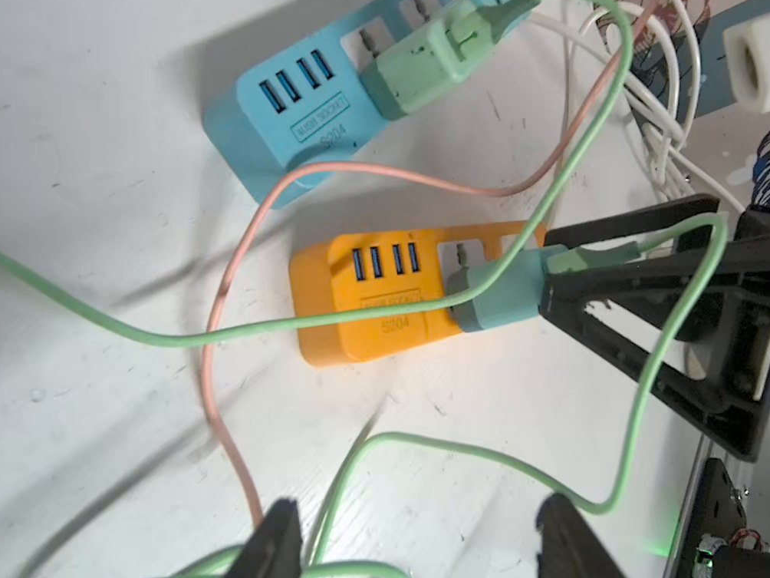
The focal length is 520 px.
### Tell me whether the jaws would still fall short of the teal charger @ 498,292 once pushed 0.2 m along their axis. Format: JSON
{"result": false}

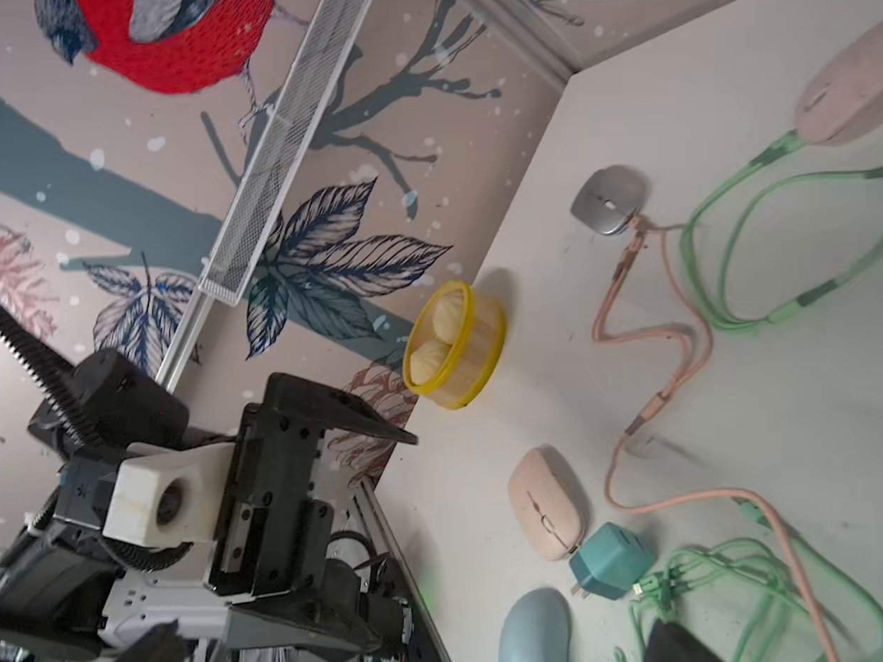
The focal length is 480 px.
### Tell me whether the jaws would still fall short of the small teal plug block once pushed 0.5 m along their axis. Format: JSON
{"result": false}

